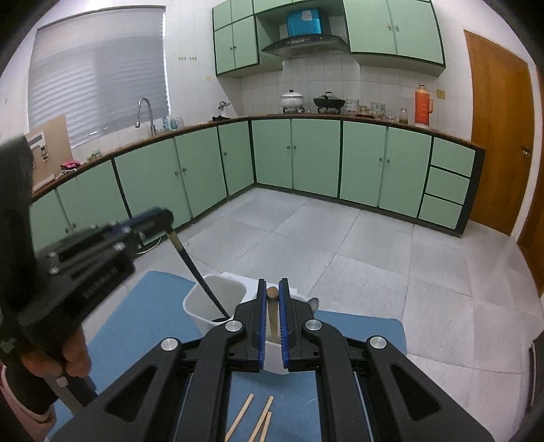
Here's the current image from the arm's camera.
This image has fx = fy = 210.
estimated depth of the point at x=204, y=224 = 5.5 ft
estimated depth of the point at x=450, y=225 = 4.1 ft
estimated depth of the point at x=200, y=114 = 6.4 ft
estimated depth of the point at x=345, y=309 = 3.0 ft
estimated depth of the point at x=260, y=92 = 7.2 ft
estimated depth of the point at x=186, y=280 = 1.4 ft
